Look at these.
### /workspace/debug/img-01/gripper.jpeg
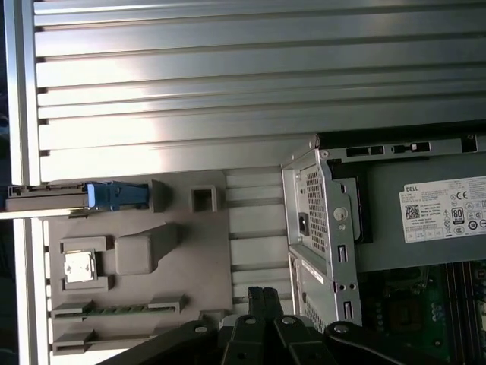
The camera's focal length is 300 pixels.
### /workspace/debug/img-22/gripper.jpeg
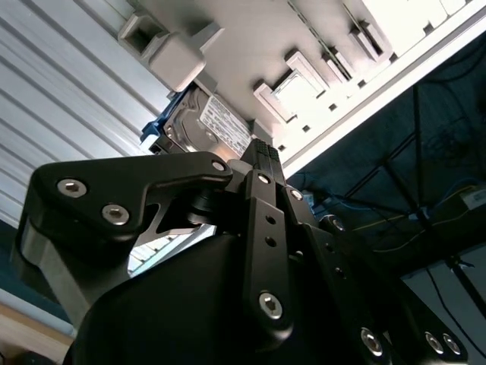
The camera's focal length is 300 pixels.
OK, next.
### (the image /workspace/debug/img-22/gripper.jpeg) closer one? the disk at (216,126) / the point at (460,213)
disk at (216,126)

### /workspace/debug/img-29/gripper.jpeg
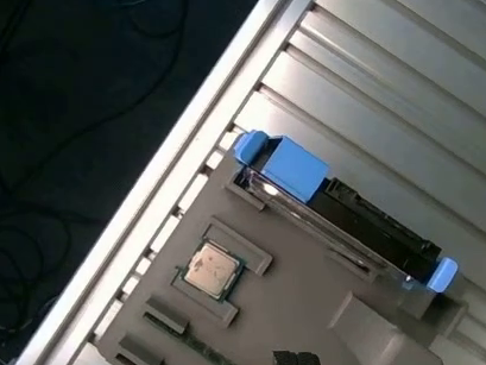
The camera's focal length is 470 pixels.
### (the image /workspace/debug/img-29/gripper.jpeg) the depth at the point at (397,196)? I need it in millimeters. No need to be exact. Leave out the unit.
373

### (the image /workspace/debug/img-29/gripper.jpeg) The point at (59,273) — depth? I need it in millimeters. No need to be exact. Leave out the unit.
1205

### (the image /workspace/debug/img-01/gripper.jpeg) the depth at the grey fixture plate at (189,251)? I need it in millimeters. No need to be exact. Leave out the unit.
366

